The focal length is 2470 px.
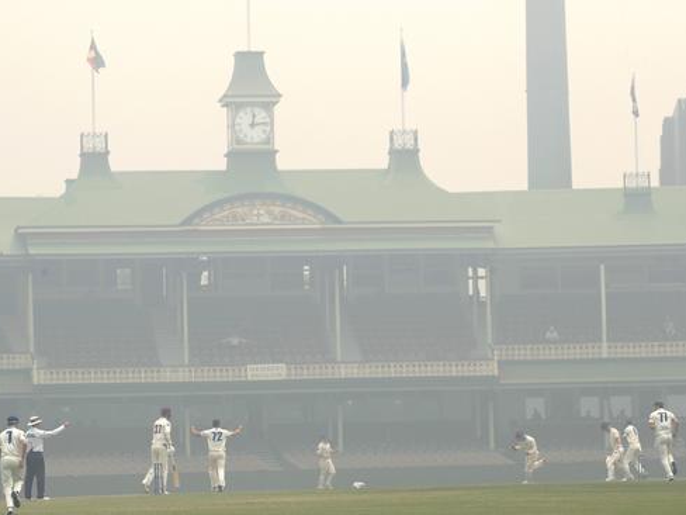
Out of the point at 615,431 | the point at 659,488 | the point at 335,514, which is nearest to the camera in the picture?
the point at 335,514

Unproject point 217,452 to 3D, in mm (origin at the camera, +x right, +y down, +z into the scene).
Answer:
(-2938, 4548, 57621)

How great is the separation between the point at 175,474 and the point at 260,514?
660 inches

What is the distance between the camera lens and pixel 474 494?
4729 cm

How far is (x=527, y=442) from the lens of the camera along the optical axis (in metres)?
67.8

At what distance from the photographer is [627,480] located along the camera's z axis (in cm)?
5722

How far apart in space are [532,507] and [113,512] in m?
7.38

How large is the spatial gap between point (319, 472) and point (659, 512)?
3618 cm

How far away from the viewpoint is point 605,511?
3965 centimetres

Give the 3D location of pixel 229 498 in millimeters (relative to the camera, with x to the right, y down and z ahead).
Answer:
(-2253, 4801, 49130)

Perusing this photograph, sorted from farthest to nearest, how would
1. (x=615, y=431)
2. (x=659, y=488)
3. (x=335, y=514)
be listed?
(x=615, y=431), (x=659, y=488), (x=335, y=514)

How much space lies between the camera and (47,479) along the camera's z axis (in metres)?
74.8

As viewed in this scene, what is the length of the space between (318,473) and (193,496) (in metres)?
23.8

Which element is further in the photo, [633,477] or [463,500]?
[633,477]

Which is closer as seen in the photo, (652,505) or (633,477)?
(652,505)

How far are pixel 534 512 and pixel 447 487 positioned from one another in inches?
560

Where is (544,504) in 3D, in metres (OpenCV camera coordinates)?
(3.47, 4.25, 42.55)

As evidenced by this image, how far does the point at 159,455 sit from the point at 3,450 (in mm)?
10271

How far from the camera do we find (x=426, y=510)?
41492 millimetres

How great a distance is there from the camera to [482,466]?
79694 millimetres

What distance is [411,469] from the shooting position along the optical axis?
78.5 metres

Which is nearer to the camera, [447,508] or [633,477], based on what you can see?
[447,508]

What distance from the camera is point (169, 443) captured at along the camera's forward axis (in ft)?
184
